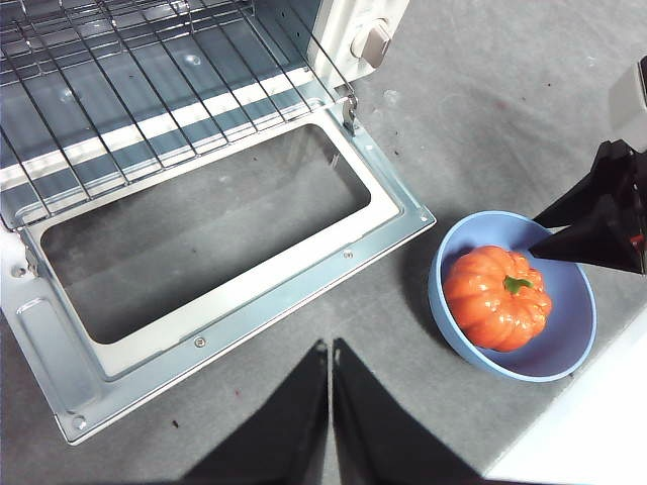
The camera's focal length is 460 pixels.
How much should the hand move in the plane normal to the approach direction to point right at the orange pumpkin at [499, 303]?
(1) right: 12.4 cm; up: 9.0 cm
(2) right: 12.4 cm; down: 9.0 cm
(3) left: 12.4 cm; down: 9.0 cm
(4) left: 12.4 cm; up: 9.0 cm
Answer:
(2)
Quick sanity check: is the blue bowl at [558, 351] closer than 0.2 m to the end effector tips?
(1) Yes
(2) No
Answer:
(2)
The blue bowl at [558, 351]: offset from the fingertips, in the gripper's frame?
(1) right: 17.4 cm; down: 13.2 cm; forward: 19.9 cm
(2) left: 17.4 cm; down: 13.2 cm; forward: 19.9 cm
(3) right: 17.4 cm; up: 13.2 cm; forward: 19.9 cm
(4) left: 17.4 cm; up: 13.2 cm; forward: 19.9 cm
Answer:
(1)
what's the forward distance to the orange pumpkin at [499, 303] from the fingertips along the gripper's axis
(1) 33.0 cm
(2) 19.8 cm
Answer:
(2)
